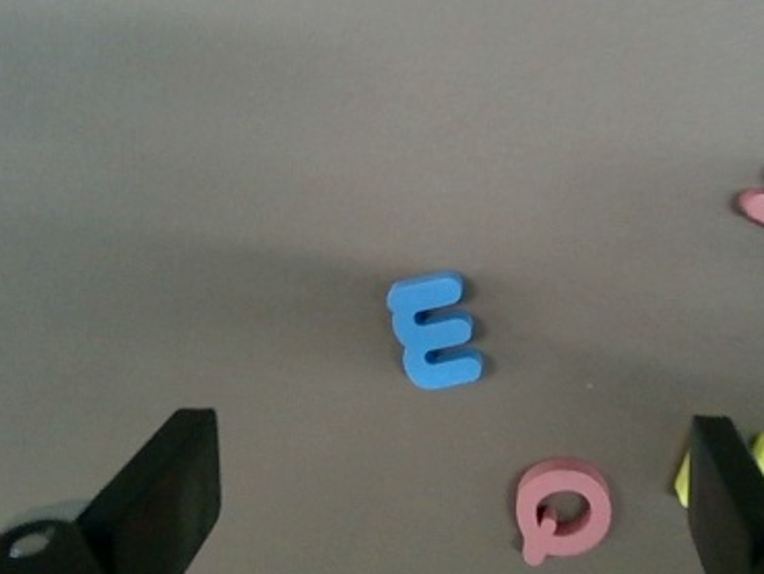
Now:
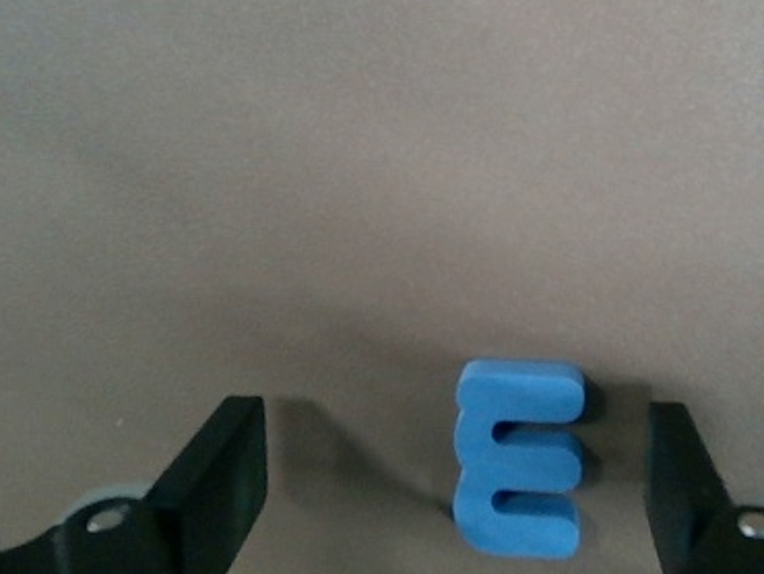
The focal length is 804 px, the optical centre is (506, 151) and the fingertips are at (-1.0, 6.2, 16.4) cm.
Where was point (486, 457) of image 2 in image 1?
[414, 335]
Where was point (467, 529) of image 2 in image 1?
[413, 377]
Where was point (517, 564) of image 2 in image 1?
[447, 392]
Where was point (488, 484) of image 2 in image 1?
[420, 349]
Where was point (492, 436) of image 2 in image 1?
[415, 322]
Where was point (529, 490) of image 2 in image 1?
[444, 346]
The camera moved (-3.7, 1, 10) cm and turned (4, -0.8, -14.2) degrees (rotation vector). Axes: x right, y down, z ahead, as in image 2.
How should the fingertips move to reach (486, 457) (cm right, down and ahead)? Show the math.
In image 1: (414, 335)
Lens distortion: small
Without the rotation = (414, 335) rotated by (-4, 0.8, 14.2) degrees = (374, 367)
Parallax in x = 374 - 486 = -112 px
Pixels from centre = 374 - 506 = -132 px
Depth = (focal length * move right - pixels from centre * move ahead) / parallax = (804 * (-3.7) - (-132) * 10) / (-112) = (-2974.8 - (-1320)) / (-112) = -1654.8 / (-112) = 14.8 cm
Right of the camera = (x - centre x) * depth / focal length = (486 - 506) * 14.8 / 804 = -0.4 cm
Down from the camera = (y - centre y) * depth / focal length = (457 - 151) * 14.8 / 804 = 5.6 cm
From the fingertips = (right, down, depth) - fingertips = (-0.4, 5.6, 14.8) - (-1.0, 6.2, 16.4) = (0.6, -0.6, -1.6) cm
Would the fingertips close on that exact spot? yes
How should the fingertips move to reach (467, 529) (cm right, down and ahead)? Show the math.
In image 1: (413, 377)
Lens distortion: small
Without the rotation = (413, 377) rotated by (-4, 0.8, 14.2) degrees = (362, 409)
Parallax in y = 409 - 529 = -120 px
Pixels from centre = 409 - 151 = 258 px
Depth = (focal length * move down - pixels from centre * move ahead) / parallax = (804 * 1 - 258 * 10) / (-120) = (804 - 2580) / (-120) = -1776 / (-120) = 14.8 cm
Right of the camera = (x - centre x) * depth / focal length = (467 - 506) * 14.8 / 804 = -0.7 cm
Down from the camera = (y - centre y) * depth / focal length = (529 - 151) * 14.8 / 804 = 7.0 cm
From the fingertips = (right, down, depth) - fingertips = (-0.7, 7.0, 14.8) - (-1.0, 6.2, 16.4) = (0.3, 0.8, -1.6) cm
Would the fingertips close on that exact spot? yes
